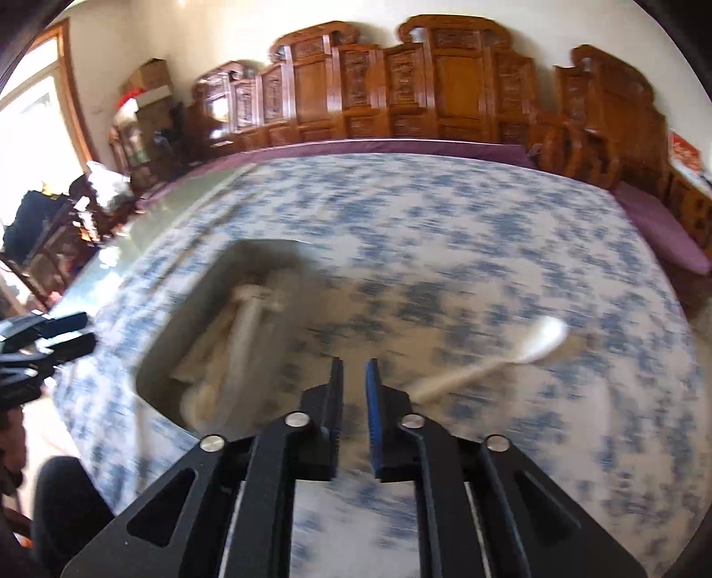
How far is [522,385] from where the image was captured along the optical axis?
191mm

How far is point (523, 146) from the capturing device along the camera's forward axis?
34.37 inches

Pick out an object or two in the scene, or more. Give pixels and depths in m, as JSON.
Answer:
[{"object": "tray", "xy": [267, 243], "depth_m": 0.293}]

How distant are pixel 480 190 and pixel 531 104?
0.900 metres

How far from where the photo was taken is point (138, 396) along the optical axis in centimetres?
16.9

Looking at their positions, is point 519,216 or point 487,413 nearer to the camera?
point 487,413

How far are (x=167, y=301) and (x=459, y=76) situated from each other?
130.4cm

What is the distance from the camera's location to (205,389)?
0.653ft

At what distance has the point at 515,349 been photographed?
0.215m

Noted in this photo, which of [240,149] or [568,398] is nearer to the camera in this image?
[568,398]

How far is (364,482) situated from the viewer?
16.3 centimetres

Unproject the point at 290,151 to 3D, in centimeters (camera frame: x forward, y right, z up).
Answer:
(116.9, -30.9, 72.4)

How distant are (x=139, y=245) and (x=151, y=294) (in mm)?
275

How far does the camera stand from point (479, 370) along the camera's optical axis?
0.680ft

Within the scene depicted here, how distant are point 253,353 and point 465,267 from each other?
24.3 cm

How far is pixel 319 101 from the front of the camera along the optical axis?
1.103 meters

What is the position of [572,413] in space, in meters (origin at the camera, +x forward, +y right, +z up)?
(0.161, 0.183, -0.095)

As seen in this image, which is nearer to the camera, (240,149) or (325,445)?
(325,445)
